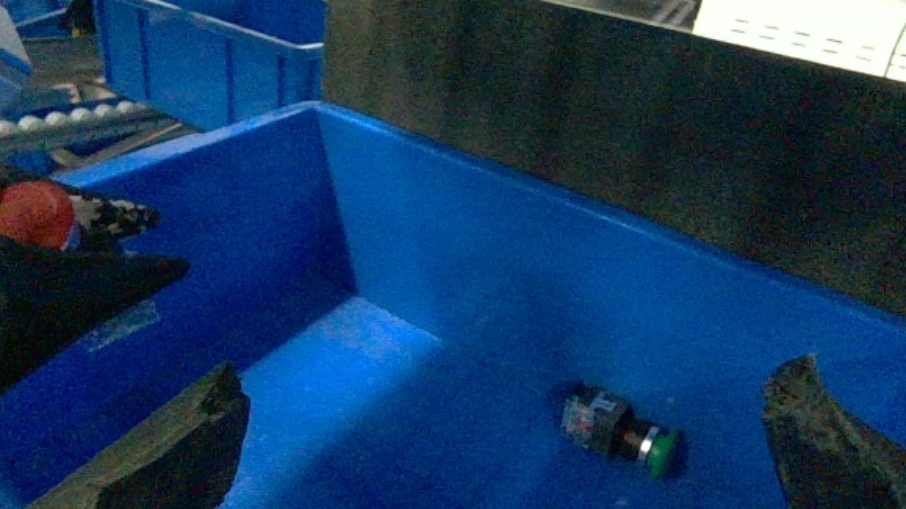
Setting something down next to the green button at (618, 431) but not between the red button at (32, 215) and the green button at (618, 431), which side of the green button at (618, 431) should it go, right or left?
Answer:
right
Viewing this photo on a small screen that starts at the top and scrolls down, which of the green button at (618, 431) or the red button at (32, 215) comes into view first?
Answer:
the red button
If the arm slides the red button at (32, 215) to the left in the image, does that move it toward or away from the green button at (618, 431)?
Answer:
away from
